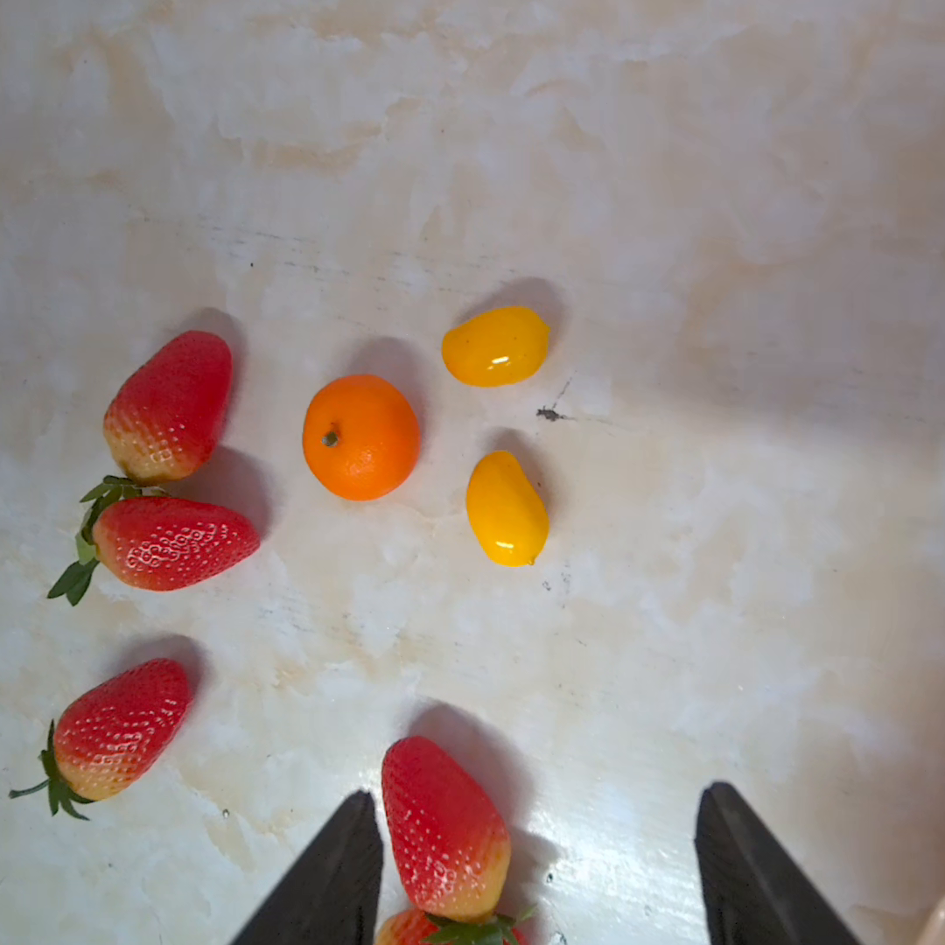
If the strawberry at x=109, y=737 is struck on the side facing toward the small round orange tangerine at x=360, y=437, which way does it get knocked from the camera's view, right or left? left
A gripper heading camera-left to come level with the small round orange tangerine at x=360, y=437 halts here. Which error is this, overshot or stopped short? stopped short
